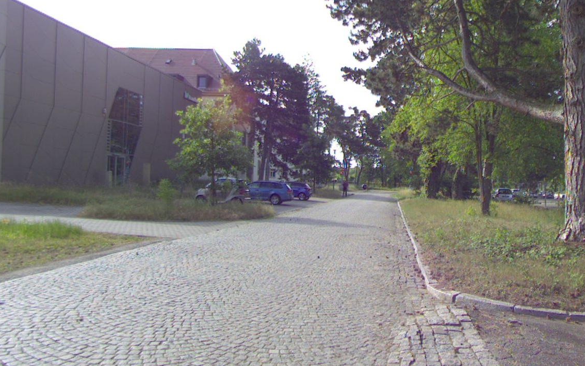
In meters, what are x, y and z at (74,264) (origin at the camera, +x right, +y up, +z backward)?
(-3.35, -1.22, -8.33)

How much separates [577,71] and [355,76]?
99.9 feet

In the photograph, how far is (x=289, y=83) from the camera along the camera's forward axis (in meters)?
62.6

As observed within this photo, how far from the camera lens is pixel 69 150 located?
34.1 m

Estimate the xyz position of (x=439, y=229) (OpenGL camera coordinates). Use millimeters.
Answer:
(3727, -1122, -12505)

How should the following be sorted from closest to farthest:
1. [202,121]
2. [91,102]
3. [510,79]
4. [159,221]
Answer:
1. [159,221]
2. [510,79]
3. [202,121]
4. [91,102]

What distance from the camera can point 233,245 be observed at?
11.0 m

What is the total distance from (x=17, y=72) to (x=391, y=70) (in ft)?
76.4

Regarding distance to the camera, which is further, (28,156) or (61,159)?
(61,159)

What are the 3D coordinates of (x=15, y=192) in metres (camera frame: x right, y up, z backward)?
(-11.85, -0.41, -23.44)

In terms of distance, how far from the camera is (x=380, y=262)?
370 inches

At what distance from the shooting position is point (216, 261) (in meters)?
9.01

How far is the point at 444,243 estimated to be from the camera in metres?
10.4

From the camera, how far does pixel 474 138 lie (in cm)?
2043

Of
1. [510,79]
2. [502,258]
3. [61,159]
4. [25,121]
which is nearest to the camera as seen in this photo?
[502,258]

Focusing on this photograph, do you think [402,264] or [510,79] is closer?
[402,264]

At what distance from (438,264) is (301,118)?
183 feet

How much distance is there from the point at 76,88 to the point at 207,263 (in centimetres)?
2956

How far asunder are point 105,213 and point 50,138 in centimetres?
1691

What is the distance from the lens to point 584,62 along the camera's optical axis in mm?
8828

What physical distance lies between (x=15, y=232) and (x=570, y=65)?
12141 mm

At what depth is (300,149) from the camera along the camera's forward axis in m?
61.8

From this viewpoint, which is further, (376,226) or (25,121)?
(25,121)
